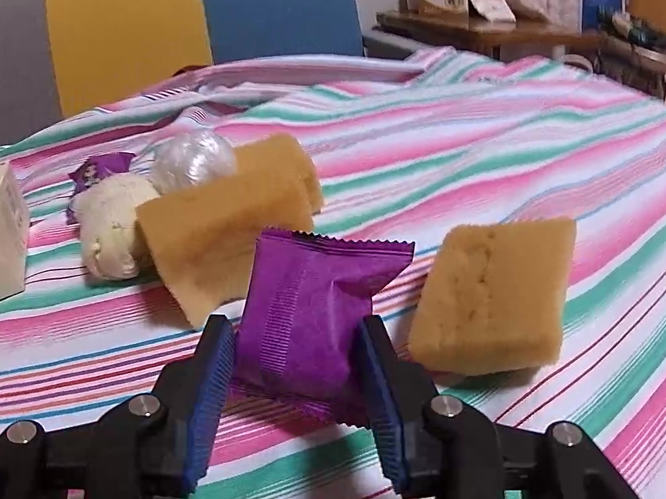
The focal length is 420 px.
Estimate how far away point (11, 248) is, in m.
0.207
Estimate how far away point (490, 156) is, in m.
0.295
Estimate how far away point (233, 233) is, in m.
0.175
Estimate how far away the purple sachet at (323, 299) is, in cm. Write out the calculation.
True size ~ 5.4 cm
Edges: (300, 409), (337, 239)
Size in the image = sqrt((337 - 300)**2 + (409 - 239)**2) = 174 px
Depth = focal length * true size / size in the image = 420 * 5.4 / 174 = 13.0 cm
